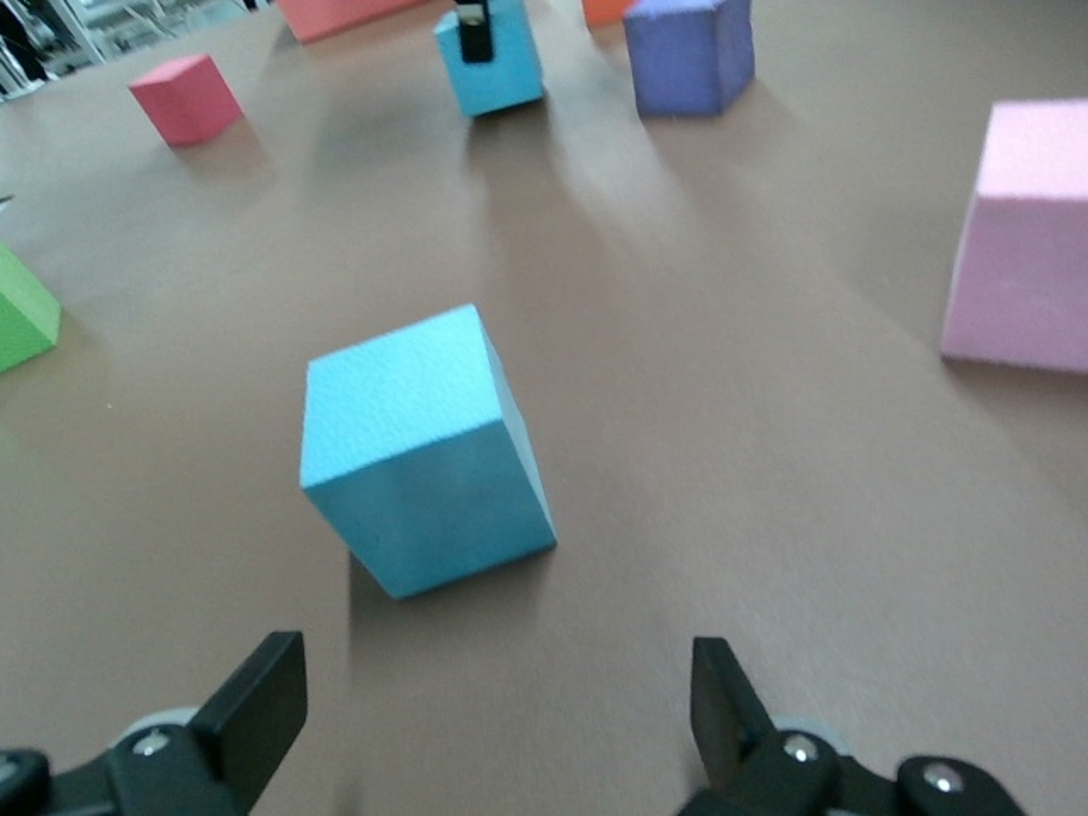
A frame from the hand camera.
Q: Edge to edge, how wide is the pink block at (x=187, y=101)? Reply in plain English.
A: The true width of the pink block at (x=187, y=101) is 3.3 in.
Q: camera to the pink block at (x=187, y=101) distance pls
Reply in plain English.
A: Along the camera's viewing axis, the pink block at (x=187, y=101) is 24.9 in out.
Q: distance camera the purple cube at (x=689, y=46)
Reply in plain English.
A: The depth at the purple cube at (x=689, y=46) is 15.3 in.
